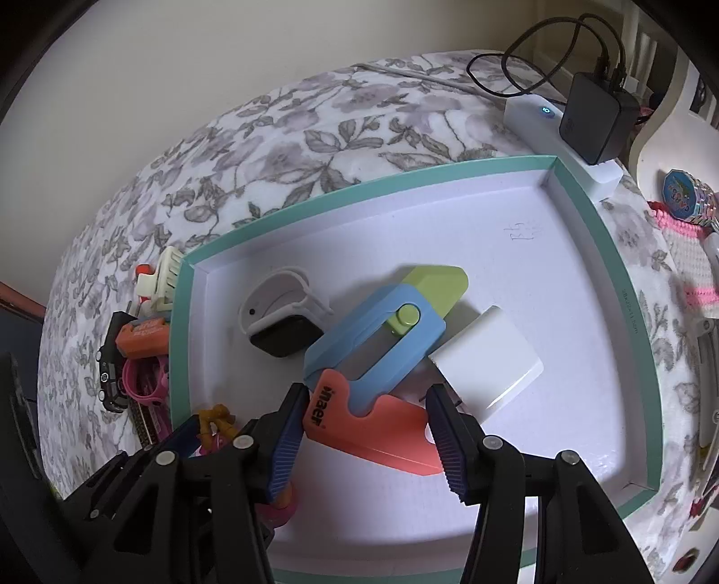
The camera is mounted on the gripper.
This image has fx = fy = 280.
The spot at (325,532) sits 0.13 m from the camera.
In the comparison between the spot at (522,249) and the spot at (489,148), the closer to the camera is the spot at (522,249).
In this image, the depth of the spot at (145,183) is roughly 0.32 m.
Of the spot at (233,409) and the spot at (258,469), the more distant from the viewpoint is the spot at (233,409).
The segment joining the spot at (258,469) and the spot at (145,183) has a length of 0.51 m.
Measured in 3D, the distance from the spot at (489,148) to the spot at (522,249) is 0.10 m.
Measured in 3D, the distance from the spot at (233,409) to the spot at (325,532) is 0.10 m.
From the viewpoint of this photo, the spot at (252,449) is 0.07 m away.
